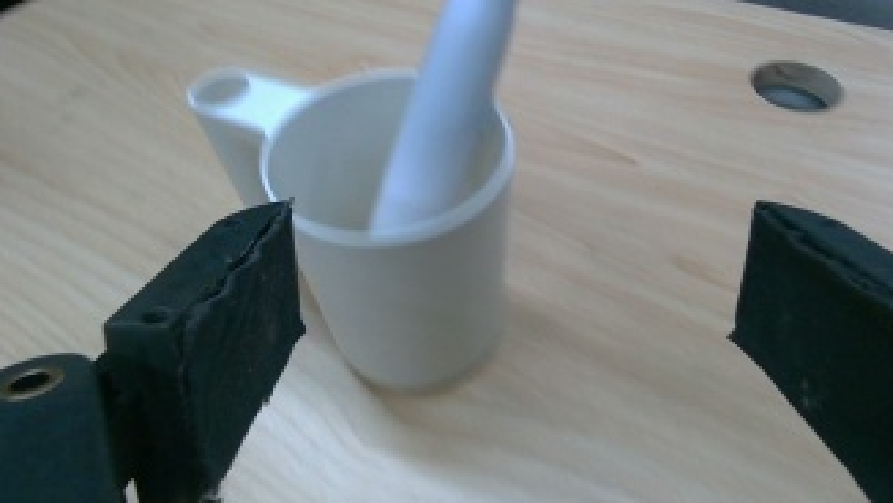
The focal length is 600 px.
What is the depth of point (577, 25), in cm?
40.0
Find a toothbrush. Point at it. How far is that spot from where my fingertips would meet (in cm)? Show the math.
Where the fingertips would meet: pixel (515, 231), depth ≈ 11.2 cm
Toothbrush: pixel (451, 99), depth ≈ 17.0 cm
Ahead = object depth − fingertip depth = 17.0 − 11.2 = 5.8 cm
Right of the fingertips ≈ -1.4 cm
Down from the fingertips ≈ -3.4 cm
Distance = √(ahead² + right² + down²) = √(5.8² + (-1.4)² + (-3.4)²) = 6.9 cm
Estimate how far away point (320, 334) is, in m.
0.25
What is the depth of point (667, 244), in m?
0.27
